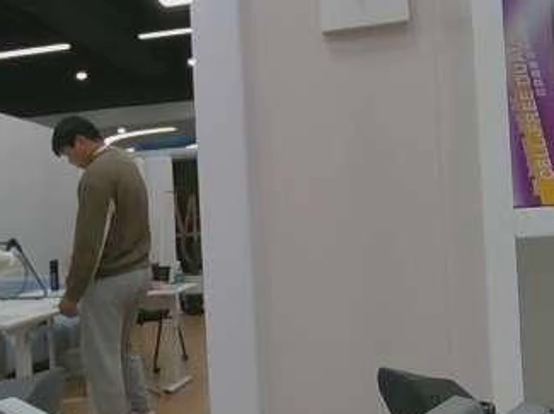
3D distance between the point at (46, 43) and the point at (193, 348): 3.5 m
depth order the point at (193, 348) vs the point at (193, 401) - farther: the point at (193, 348)
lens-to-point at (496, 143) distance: 0.4 m
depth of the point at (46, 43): 6.7 m
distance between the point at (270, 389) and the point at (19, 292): 3.3 m
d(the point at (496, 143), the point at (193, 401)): 4.0 m
